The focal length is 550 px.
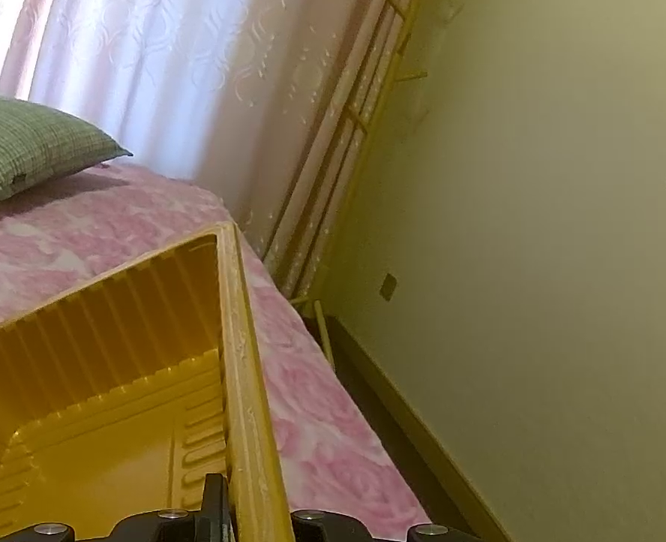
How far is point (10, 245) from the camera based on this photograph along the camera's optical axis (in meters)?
0.643

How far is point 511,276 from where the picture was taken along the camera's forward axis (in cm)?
154.0

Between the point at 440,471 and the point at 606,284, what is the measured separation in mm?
742

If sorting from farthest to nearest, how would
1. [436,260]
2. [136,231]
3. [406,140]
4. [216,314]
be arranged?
1. [406,140]
2. [436,260]
3. [136,231]
4. [216,314]

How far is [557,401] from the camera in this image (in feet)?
4.227

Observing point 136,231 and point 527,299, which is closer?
point 136,231

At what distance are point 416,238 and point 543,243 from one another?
0.601 meters

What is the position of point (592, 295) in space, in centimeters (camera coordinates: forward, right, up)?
(127.3, 63.8, -3.9)

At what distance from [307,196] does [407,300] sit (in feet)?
1.700

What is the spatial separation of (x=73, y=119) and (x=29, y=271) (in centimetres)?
52.1

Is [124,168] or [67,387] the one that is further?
[124,168]

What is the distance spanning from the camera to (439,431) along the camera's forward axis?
1645mm

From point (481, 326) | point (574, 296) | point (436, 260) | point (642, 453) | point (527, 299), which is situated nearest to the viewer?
point (642, 453)

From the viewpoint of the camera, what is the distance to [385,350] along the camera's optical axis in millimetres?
2006

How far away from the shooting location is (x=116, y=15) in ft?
5.349

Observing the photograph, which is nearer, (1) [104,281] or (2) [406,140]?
(1) [104,281]

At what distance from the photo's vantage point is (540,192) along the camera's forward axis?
1501mm

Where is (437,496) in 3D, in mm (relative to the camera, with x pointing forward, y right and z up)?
(1530, 324, -642)

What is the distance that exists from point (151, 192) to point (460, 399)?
1.046 m

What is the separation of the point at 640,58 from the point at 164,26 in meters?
1.456

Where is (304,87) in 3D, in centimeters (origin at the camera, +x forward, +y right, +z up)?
(194.7, -8.5, 66.2)

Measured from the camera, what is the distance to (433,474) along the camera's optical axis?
5.255 feet

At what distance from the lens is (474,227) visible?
5.655 feet
